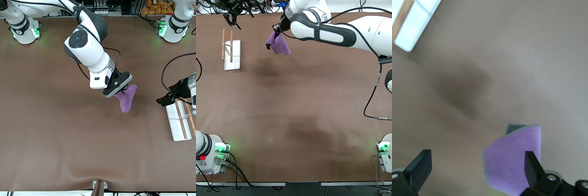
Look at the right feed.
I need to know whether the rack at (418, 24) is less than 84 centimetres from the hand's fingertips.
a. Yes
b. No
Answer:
a. Yes
